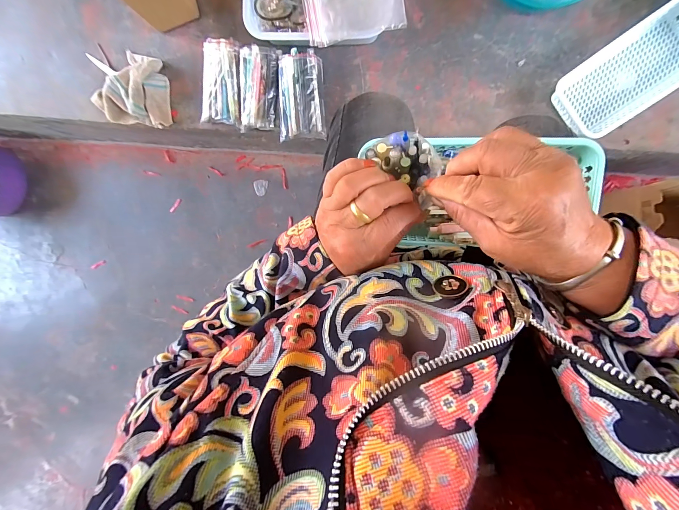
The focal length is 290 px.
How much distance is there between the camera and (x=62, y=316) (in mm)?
974

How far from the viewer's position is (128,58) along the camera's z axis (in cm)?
67.6

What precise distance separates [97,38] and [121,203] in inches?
16.75

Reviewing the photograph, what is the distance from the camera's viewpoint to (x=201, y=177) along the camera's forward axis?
0.87m

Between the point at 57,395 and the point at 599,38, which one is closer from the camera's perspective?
the point at 599,38

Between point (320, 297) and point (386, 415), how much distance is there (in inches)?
4.66

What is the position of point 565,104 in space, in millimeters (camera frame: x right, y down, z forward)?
(437, -289, 566)

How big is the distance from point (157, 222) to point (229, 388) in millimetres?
871

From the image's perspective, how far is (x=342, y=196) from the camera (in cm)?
22.3

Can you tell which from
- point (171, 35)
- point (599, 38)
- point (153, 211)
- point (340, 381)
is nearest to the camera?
point (340, 381)

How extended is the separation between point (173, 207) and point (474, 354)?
0.96 meters

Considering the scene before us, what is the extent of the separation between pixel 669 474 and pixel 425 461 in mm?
82

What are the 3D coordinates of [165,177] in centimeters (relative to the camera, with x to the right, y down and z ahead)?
(-52.9, -23.6, 88.9)

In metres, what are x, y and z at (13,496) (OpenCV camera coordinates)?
(-1.300, 0.961, 1.163)

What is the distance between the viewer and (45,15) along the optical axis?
27.20 inches

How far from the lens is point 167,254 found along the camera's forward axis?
2.905ft

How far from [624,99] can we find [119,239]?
1.30m

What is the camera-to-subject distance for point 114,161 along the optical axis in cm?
90.7

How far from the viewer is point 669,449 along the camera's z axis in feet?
0.34

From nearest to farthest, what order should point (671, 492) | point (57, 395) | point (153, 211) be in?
point (671, 492) → point (153, 211) → point (57, 395)

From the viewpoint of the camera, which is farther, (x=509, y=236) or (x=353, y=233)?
(x=353, y=233)

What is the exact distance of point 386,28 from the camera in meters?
0.54

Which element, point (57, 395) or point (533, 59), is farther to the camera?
point (57, 395)
